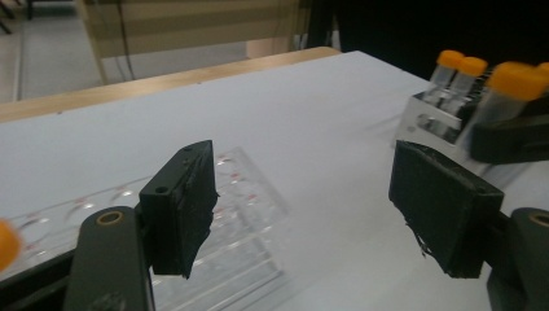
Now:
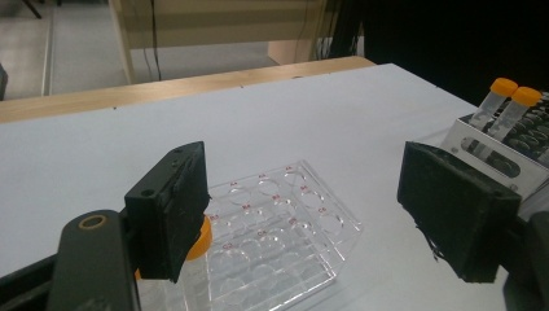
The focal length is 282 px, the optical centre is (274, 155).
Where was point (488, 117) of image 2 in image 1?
[441, 92]
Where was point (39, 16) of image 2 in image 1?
[9, 31]
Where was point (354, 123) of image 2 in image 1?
[314, 111]
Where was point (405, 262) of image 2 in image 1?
[359, 247]
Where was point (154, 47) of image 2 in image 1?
[126, 54]
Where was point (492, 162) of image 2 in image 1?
[448, 137]
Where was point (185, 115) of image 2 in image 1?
[136, 115]
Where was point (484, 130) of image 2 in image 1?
[438, 105]
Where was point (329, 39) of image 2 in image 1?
[305, 35]
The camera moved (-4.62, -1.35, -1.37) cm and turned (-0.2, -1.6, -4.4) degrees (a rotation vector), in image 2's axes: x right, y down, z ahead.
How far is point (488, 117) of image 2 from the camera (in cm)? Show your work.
Same point in image 1: (441, 92)
Lens distortion: small
With the camera's turn undone = (441, 92) rotated by (0.2, 1.6, 4.4) degrees = (456, 103)
Parallax in x = 456 − 488 = -32 px
Pixels from centre = 456 − 274 = 182 px
Depth = (focal length × move right − pixels from centre × move ahead) ÷ parallax = (282 × (-4.62) − 182 × (-1.37)) ÷ (-32) = (-1302.84 − (-249.34)) ÷ (-32) = -1053.5 ÷ (-32) = 32.9 cm
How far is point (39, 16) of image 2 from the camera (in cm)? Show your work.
Same point in image 1: (9, 31)
Lens distortion: small
With the camera's turn undone = (9, 31) rotated by (0.2, 1.6, 4.4) degrees = (33, 14)
Parallax in x = 33 − 39 = -6 px, too small to triangulate
Depth by eye ≈ 266.4 cm
